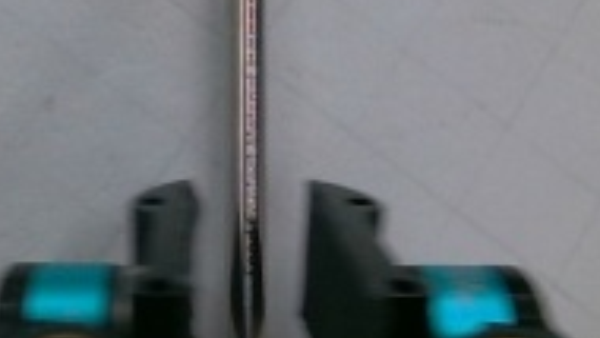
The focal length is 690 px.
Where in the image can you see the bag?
I can't tell, because I don't see any bag.
